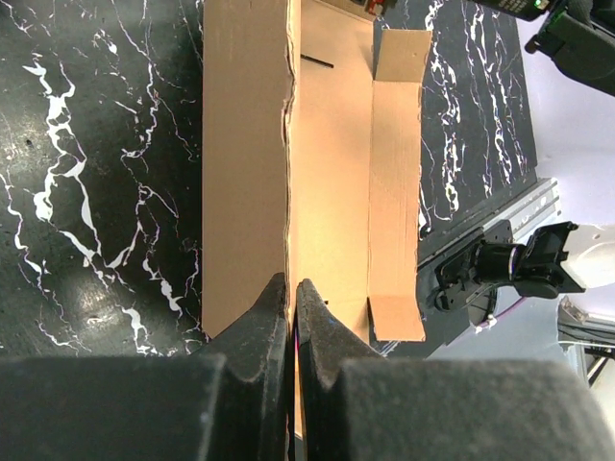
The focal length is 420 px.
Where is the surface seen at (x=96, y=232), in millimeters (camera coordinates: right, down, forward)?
(-161, 2, 312)

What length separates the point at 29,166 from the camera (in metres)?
0.28

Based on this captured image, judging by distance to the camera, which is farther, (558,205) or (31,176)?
(558,205)

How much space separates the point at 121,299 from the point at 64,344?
5.0 centimetres

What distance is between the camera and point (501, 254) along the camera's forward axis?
1.945 ft

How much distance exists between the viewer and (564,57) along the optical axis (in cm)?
30.0

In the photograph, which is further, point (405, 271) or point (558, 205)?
point (558, 205)

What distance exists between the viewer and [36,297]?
28.9 cm

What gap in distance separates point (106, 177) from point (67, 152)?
3.1 cm

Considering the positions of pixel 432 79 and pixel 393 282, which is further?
pixel 432 79

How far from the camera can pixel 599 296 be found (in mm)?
813

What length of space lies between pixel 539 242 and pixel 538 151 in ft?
0.96

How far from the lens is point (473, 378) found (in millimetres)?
33

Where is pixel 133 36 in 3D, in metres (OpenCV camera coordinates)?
(-0.138, -0.154, 0.325)

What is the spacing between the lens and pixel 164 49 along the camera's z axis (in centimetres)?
34.0

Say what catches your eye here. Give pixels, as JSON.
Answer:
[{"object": "cardboard", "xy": [332, 173]}]

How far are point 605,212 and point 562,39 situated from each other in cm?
59.1

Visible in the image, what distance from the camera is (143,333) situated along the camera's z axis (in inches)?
13.21
